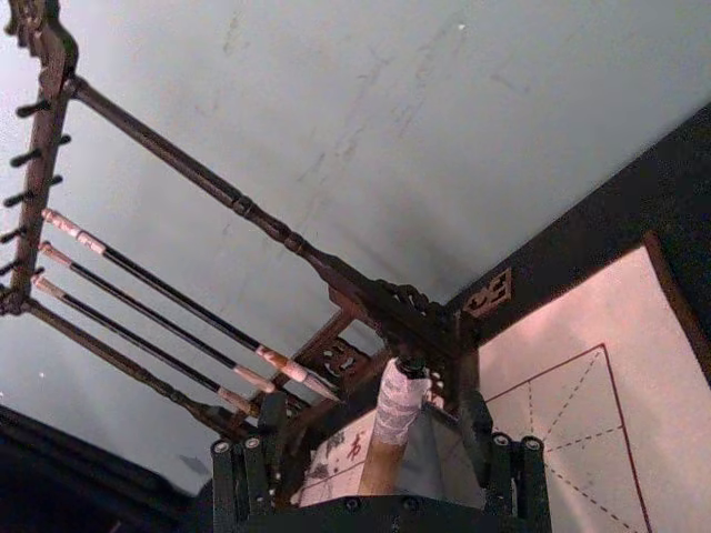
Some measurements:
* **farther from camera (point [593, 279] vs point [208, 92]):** point [208, 92]
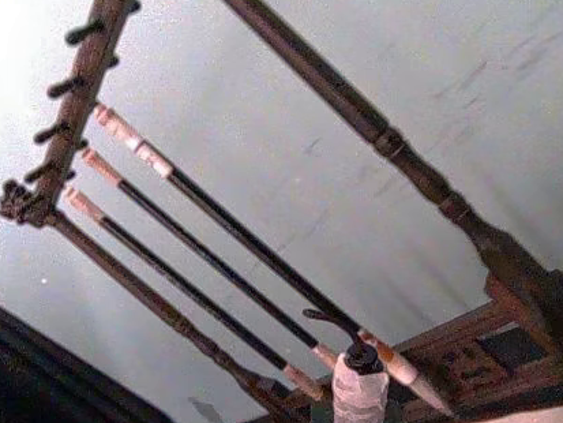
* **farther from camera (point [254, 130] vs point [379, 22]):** point [254, 130]
